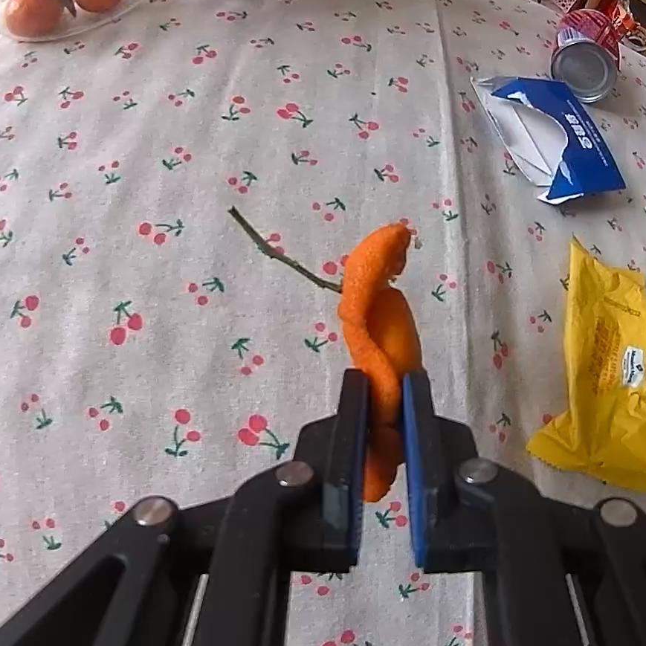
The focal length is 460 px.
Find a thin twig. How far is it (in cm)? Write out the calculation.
Pixel: (264, 247)
Edges: (234, 219), (330, 290)
Apparent size = sqrt((330 - 234)^2 + (290 - 219)^2) = 119 px
Real size: about 5.1 cm
Distance = focal length * real size / apparent size = 460 * 5.1 / 119 = 19.7 cm
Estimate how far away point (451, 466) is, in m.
0.076
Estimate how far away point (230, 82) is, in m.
0.215
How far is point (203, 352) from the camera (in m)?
0.159
